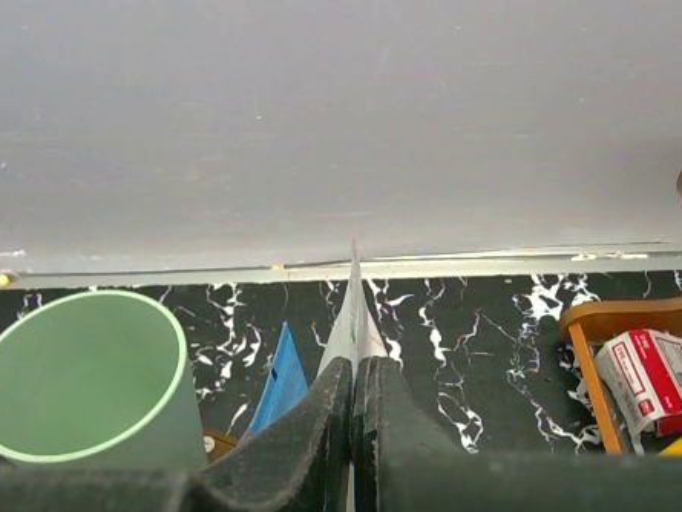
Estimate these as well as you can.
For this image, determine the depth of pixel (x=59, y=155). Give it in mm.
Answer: 467 millimeters.
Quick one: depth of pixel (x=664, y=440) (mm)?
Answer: 377 millimeters.
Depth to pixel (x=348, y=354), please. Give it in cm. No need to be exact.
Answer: 14 centimeters.
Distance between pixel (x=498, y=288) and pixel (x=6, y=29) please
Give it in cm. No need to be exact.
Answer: 39 centimeters.
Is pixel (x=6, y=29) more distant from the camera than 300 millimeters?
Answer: Yes.
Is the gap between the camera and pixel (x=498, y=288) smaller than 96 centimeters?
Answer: Yes.
